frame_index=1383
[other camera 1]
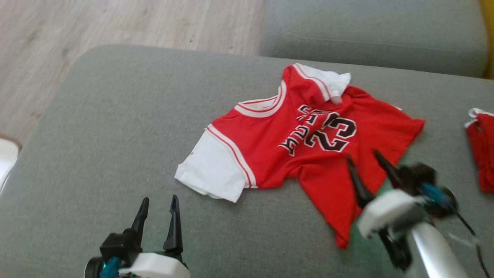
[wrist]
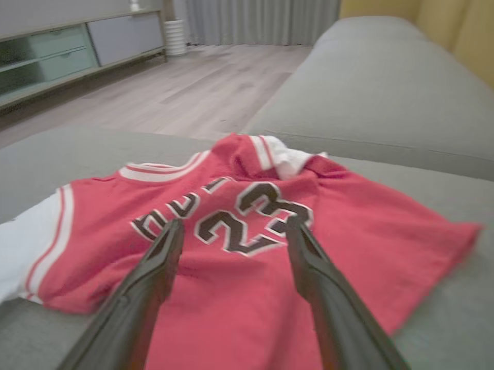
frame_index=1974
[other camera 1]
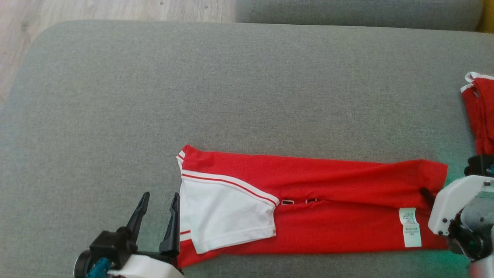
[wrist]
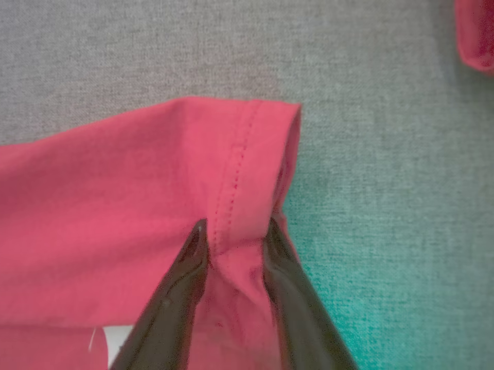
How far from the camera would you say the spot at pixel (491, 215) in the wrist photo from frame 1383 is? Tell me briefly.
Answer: It's roughly 246 millimetres from the lens.
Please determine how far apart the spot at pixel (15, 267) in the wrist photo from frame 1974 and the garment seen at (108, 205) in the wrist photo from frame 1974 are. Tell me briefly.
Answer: It's about 47 millimetres.
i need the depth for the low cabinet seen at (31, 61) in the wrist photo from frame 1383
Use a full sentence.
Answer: The camera is 1625 millimetres from the low cabinet seen at (31, 61) in the wrist photo from frame 1383.
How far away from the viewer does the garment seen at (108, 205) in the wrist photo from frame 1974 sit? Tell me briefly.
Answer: Its depth is about 99 millimetres.
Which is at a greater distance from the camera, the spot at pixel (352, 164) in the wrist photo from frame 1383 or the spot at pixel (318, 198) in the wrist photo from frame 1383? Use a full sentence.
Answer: The spot at pixel (352, 164) in the wrist photo from frame 1383 is further.
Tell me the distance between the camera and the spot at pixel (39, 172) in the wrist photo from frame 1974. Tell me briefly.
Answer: Close to 94 millimetres.
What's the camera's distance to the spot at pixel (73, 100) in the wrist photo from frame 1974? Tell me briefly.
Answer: About 107 millimetres.
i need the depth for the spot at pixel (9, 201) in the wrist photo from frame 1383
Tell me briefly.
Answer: 287 millimetres, roughly.
